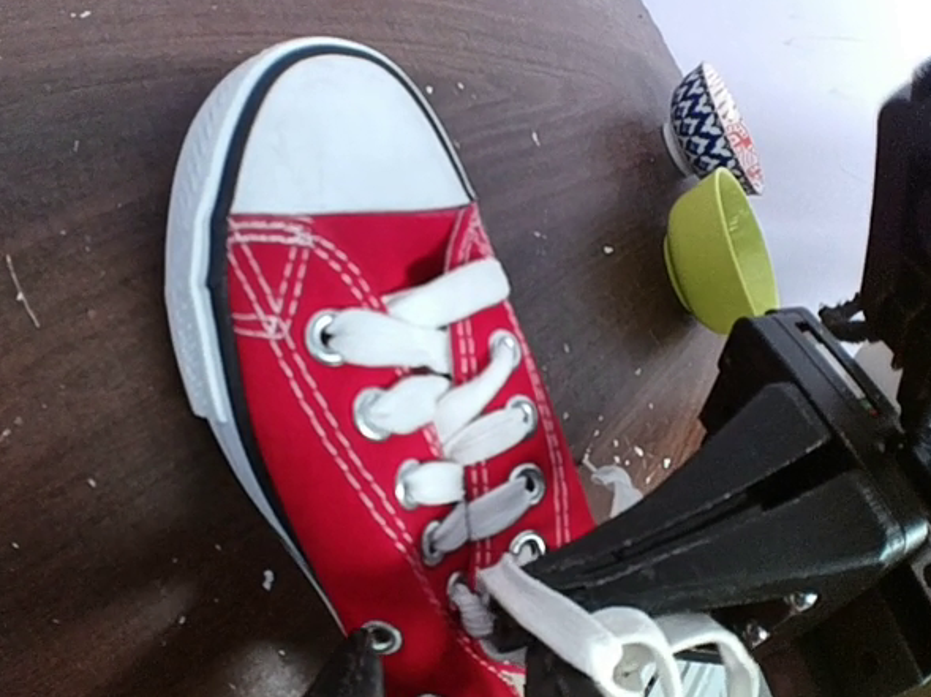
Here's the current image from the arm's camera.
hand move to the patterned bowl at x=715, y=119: right: 18.1 cm, then up: 12.3 cm, then forward: 29.8 cm
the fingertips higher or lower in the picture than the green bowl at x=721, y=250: lower
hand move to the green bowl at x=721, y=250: right: 14.6 cm, then up: 4.3 cm, then forward: 20.6 cm
